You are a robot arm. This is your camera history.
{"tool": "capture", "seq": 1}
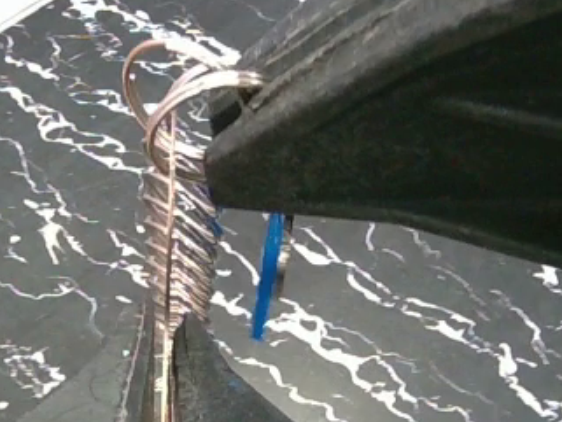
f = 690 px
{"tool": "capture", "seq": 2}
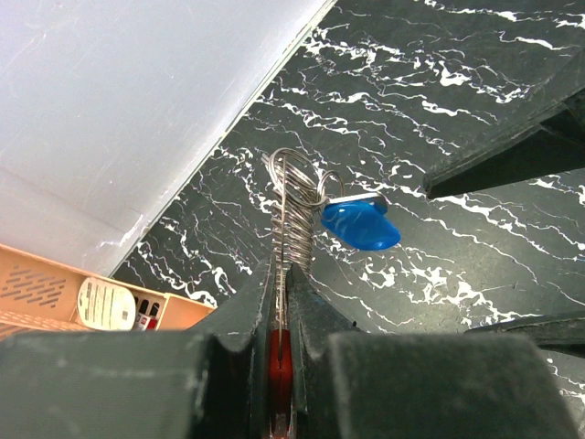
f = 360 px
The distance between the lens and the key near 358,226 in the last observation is 14.2 cm.
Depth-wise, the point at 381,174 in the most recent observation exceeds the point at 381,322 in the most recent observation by 7.5 cm.
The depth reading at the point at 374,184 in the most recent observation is 48.9 cm.
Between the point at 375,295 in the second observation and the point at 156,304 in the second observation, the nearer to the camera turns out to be the point at 375,295 in the second observation.
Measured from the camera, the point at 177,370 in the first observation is 10.6 cm away.
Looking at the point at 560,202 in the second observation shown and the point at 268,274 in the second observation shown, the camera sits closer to the point at 268,274 in the second observation shown.
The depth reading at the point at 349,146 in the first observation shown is 9.2 cm.
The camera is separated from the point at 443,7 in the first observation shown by 7.5 cm.
